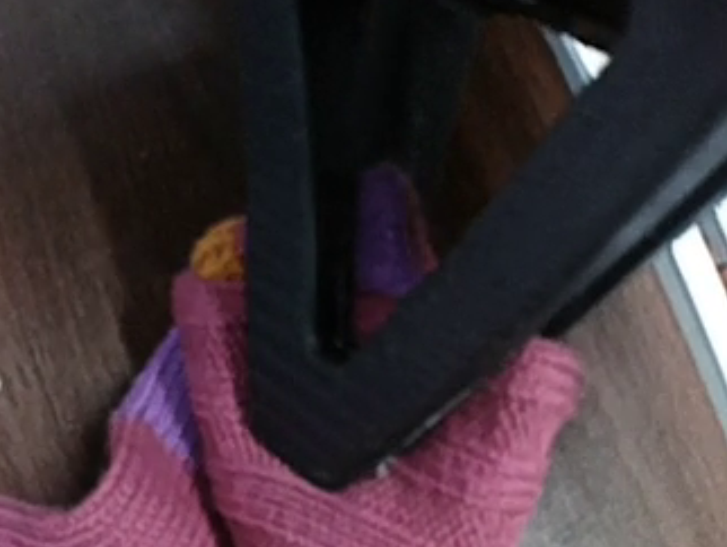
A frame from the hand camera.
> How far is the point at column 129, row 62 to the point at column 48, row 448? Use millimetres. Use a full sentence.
A straight line from the point at column 129, row 62 to the point at column 48, row 448 would be 60 millimetres long.
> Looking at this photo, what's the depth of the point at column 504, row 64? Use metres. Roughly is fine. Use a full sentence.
The point at column 504, row 64 sits 0.14 metres from the camera.
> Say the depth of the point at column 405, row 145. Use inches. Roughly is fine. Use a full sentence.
The distance from the camera to the point at column 405, row 145 is 4 inches.
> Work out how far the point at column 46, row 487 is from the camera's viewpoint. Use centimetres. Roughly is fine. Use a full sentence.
The distance from the camera to the point at column 46, row 487 is 10 centimetres.
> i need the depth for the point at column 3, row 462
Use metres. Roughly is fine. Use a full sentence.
The distance from the camera to the point at column 3, row 462 is 0.09 metres.
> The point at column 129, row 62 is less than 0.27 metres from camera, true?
Yep
